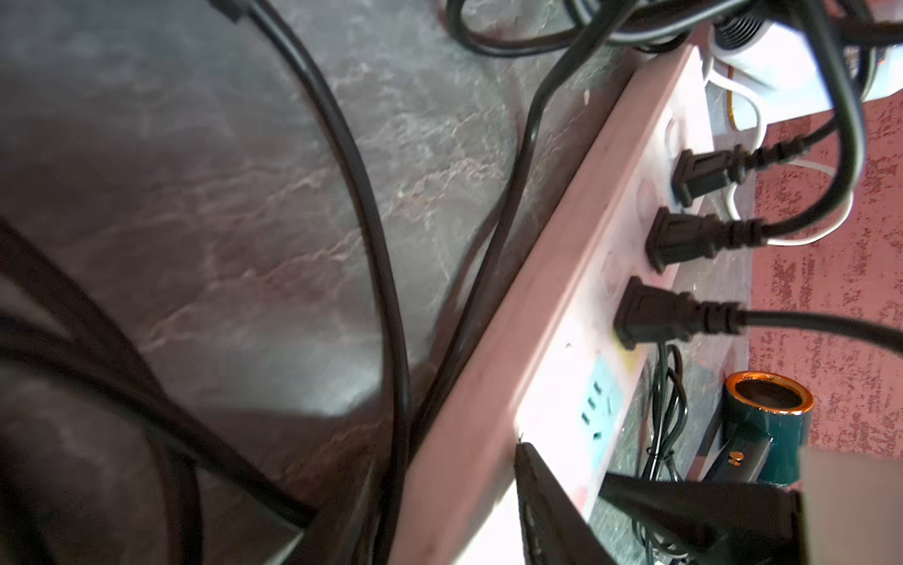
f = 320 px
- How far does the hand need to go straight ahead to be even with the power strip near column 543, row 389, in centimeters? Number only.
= 1.6
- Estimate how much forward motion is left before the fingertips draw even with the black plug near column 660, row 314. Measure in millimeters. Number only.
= 45
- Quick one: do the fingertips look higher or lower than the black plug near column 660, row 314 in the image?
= lower
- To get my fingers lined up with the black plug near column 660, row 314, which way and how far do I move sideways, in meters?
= 0.085 right
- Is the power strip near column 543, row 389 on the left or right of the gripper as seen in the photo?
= right
